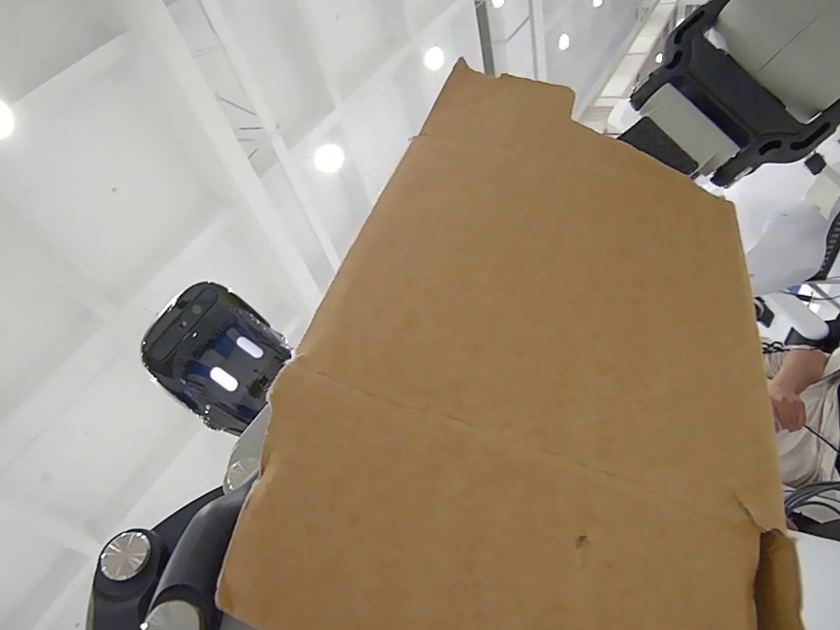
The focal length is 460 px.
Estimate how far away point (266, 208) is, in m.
3.889
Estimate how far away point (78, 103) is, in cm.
304.2
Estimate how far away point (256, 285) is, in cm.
422.3
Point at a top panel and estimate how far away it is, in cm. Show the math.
Position in the image: (540, 425)
Endpoints: (310, 327), (783, 516)
Size in the image = √((783 − 310)² + (516 − 327)²) = 509 px
Physical size ≈ 7.9 cm
Distance = focal length × physical size ÷ size in the image = 460 × 7.9 ÷ 509 = 7.1 cm
